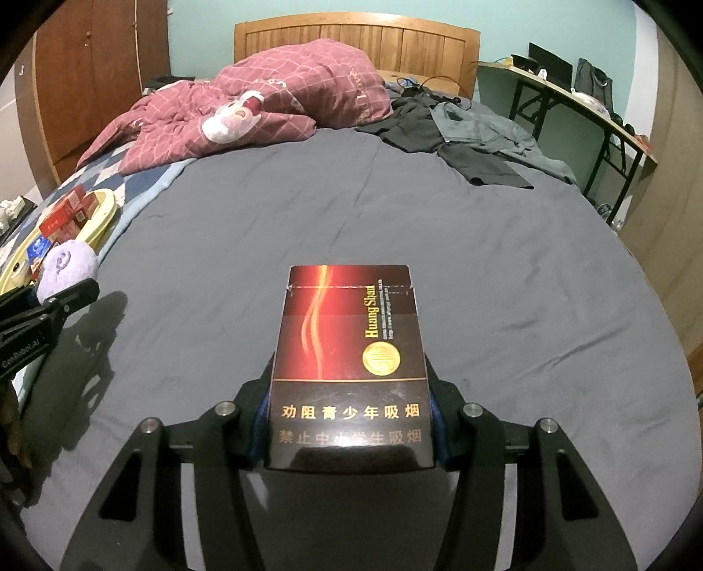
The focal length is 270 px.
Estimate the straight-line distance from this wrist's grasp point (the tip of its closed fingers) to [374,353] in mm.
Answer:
39

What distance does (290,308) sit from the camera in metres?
0.106

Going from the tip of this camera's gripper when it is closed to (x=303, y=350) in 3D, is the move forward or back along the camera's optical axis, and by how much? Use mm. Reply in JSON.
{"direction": "back", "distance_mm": 34}

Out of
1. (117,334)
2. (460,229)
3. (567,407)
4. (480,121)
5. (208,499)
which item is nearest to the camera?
(208,499)

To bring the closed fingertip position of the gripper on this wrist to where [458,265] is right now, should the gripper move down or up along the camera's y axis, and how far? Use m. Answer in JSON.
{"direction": "up", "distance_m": 0.057}

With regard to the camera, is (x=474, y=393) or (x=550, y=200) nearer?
(x=474, y=393)

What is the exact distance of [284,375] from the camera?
3.53 inches

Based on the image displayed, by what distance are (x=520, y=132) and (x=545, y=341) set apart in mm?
749

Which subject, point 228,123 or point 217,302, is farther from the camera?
point 228,123

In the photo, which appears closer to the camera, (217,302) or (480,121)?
(217,302)

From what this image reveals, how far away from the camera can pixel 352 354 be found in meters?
0.094

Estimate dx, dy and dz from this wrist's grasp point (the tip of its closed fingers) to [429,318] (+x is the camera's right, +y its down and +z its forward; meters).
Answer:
(0.055, -0.017, 0.051)

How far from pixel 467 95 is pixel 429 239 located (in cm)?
153.0

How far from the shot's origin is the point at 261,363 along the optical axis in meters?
0.160

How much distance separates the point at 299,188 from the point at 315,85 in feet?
0.888

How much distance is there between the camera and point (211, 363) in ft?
0.515

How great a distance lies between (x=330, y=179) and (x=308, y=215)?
3.29 inches

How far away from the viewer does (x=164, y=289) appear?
0.644ft

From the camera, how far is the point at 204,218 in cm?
26.3

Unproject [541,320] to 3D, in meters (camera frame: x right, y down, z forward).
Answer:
(0.153, 0.024, 0.175)

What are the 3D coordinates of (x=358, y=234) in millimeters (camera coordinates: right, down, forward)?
(9, -50, 242)

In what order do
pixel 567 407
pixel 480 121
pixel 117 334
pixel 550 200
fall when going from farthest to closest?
pixel 480 121, pixel 550 200, pixel 117 334, pixel 567 407

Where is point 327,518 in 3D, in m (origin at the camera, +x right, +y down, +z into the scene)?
(-0.010, 0.114, 0.099)

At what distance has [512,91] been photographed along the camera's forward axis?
3.427 feet

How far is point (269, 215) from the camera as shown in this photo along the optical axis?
264 mm

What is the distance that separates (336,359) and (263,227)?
0.643ft

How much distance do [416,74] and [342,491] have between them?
1.697 metres
